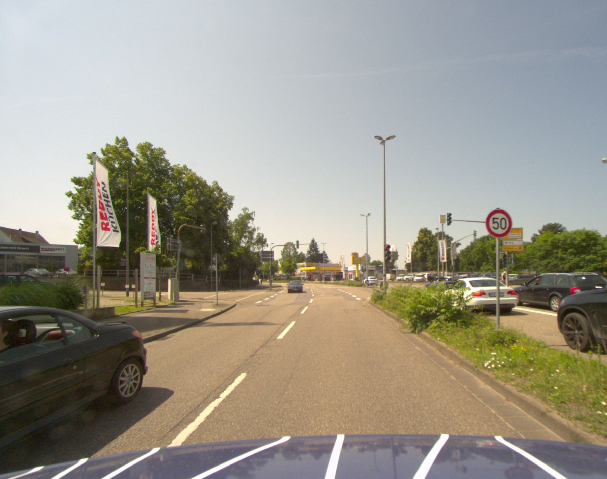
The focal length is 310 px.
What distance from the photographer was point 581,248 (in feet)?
163

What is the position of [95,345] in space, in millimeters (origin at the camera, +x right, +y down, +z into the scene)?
(-2432, 1276, 3845)

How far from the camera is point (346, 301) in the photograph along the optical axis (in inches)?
817

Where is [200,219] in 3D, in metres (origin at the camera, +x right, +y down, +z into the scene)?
(-16.67, -3.02, 54.71)

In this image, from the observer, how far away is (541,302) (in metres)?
10.7

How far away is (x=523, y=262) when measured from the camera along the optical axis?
50458 mm

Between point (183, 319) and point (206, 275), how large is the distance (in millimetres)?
39674

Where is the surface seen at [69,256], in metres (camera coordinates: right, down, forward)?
(-45.15, 3.85, 66.62)

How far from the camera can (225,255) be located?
171ft

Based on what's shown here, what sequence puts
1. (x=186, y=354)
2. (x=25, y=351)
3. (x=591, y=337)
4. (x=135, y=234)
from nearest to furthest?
(x=25, y=351) < (x=591, y=337) < (x=186, y=354) < (x=135, y=234)

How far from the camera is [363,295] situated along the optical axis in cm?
2520

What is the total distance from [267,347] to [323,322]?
4049 millimetres

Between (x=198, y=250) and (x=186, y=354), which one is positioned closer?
(x=186, y=354)

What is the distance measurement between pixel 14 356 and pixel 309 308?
14.3 metres

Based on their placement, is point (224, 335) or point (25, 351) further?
point (224, 335)

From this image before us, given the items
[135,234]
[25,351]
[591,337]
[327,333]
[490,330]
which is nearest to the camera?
[25,351]

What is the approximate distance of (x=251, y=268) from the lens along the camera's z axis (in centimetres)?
5568

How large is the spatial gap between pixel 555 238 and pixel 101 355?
61.7 metres

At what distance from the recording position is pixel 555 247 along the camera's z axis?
1975 inches

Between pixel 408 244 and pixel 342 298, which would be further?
pixel 408 244

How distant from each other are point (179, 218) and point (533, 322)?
4431 cm

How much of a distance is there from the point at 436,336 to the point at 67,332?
22.0 ft

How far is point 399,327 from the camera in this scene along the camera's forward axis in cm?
909
